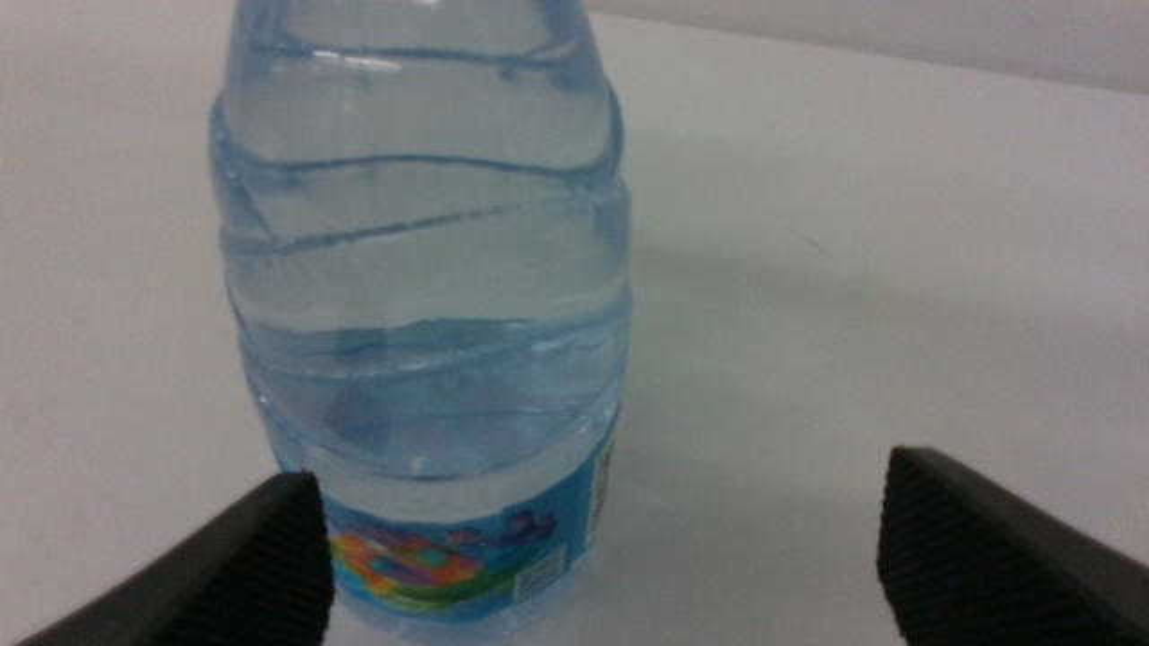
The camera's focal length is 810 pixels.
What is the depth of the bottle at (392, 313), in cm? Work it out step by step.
True size: about 11.5 cm
Opposite edges: (234, 313), (629, 313)
Size in the image = 629 - 234 = 395 px
Distance from the camera = focal length * true size / size in the image = 810 * 11.5 / 395 = 23.6 cm
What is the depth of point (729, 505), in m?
0.200
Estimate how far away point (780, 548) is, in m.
0.194
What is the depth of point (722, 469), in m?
0.207
